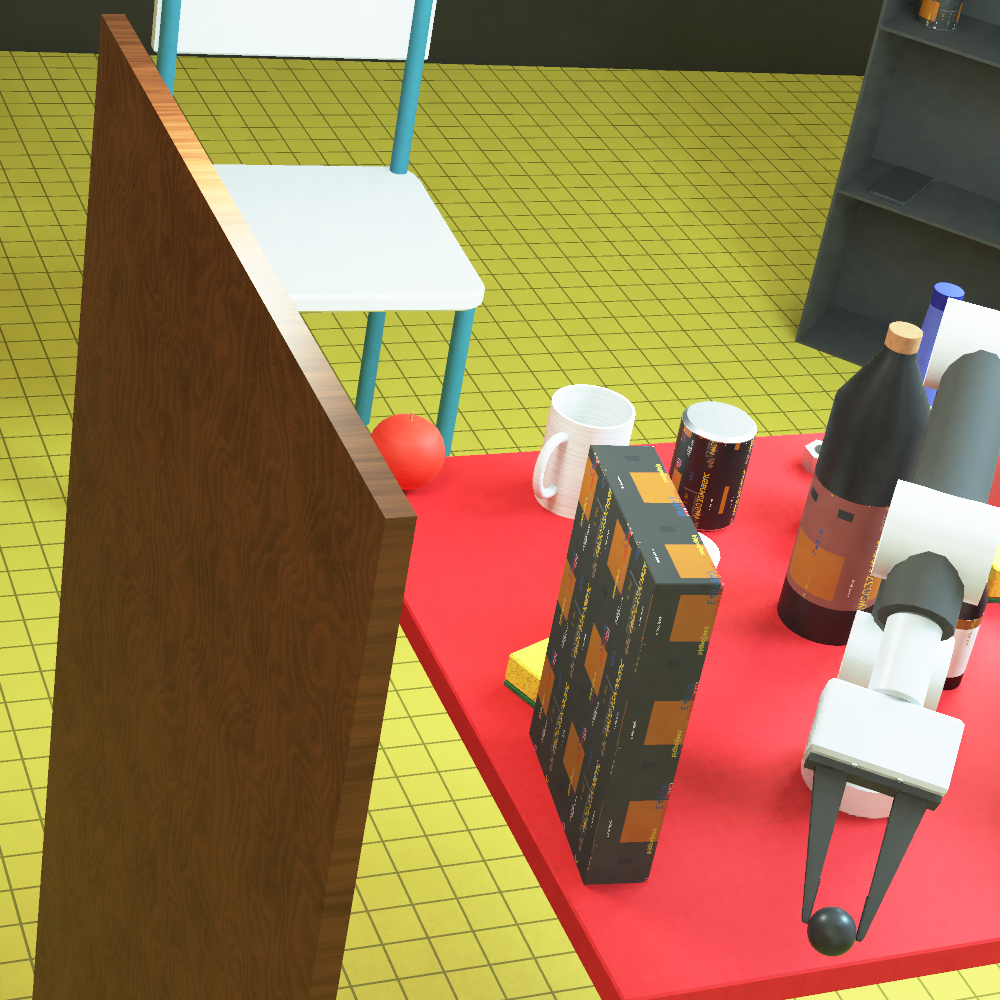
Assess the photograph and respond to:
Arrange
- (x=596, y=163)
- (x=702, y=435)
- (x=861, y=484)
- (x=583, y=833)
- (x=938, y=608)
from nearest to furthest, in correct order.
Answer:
(x=938, y=608) < (x=583, y=833) < (x=861, y=484) < (x=702, y=435) < (x=596, y=163)

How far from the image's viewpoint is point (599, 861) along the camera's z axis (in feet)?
5.85

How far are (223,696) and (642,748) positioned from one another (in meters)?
0.32

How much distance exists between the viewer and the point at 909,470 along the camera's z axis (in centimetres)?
203.8

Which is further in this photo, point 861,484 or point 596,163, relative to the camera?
point 596,163

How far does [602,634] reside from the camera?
1756 mm

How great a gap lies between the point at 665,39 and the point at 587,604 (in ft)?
12.28

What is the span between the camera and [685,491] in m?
2.24

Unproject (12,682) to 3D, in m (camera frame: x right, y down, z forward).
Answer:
(-0.660, 0.247, 3.110)

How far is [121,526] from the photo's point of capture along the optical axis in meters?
1.98

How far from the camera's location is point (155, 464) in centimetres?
185.2

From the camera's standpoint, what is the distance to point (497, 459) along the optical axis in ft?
7.58

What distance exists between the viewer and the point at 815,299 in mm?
4320

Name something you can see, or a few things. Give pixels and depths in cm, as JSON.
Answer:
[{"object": "bottle", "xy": [855, 491], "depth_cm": 204.0}, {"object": "box", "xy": [623, 662], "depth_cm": 170.7}]

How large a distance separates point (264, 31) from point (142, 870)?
5.650 ft

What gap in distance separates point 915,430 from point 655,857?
45.6cm

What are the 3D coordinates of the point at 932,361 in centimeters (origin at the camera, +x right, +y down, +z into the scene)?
(34.6, -11.1, 184.0)

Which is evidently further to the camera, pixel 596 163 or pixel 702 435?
pixel 596 163
